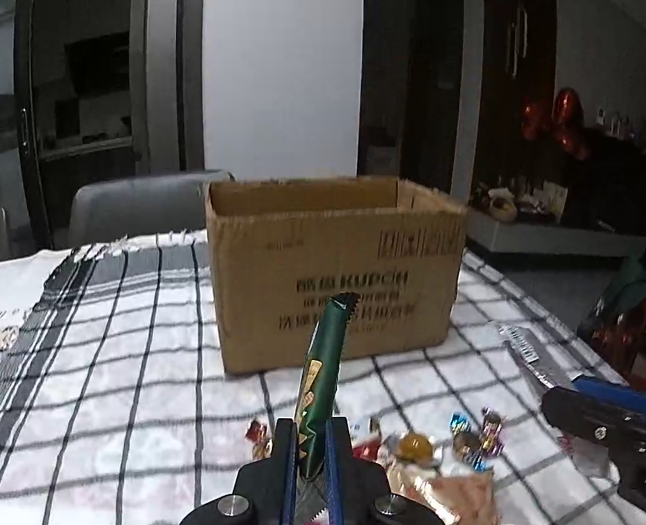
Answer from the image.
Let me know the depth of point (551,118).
237.5 cm
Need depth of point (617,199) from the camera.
264.7 cm
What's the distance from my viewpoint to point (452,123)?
275.6 cm
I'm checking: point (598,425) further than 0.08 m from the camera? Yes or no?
yes
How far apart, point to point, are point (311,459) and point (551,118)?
303.1 cm
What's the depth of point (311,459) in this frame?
10.7 cm
